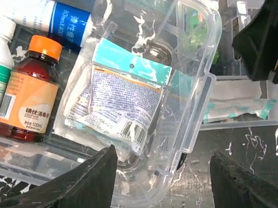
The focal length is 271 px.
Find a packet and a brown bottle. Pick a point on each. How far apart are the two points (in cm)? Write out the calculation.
Packet: pixel (122, 104), depth ~ 25.7 cm
Brown bottle: pixel (29, 90), depth ~ 24.2 cm
Gap in the image plane ~ 8.3 cm
Depth gap = 25.7 - 24.2 = 1.5 cm
Total distance = sqrt(gap in the image plane**2 + depth gap**2) = sqrt(8.3**2 + 1.5**2) = 8.4 cm
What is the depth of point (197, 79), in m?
0.200
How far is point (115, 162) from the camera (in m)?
0.151
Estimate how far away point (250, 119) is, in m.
0.335
